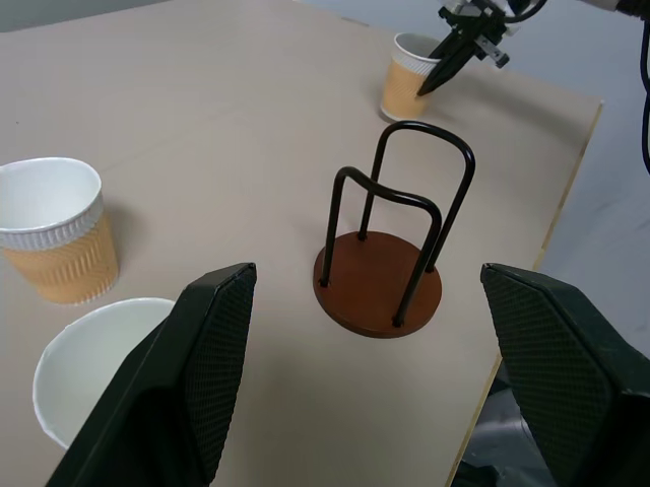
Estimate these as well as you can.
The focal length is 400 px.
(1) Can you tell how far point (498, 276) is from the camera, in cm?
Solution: I'd estimate 9.7 cm.
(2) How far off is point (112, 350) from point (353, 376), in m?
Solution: Roughly 0.144 m.
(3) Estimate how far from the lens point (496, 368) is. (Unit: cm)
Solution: It's roughly 27.3 cm from the lens.
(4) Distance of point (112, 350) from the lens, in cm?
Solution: It's 19.7 cm away.
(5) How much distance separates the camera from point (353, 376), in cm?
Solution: 26.1 cm.
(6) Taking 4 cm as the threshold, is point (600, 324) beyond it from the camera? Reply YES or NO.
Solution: YES
